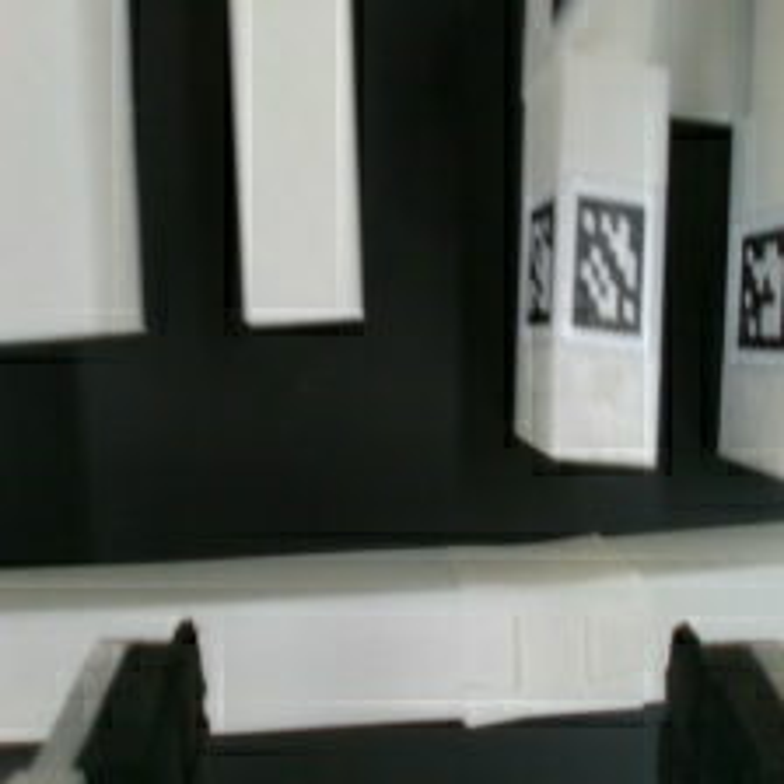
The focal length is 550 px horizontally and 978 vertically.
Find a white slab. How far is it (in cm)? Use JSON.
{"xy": [295, 96], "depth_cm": 14.7}
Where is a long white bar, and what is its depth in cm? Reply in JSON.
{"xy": [470, 635], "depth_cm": 15.2}
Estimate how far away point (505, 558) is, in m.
0.171
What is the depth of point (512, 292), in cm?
18.0
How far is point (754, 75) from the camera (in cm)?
17.9
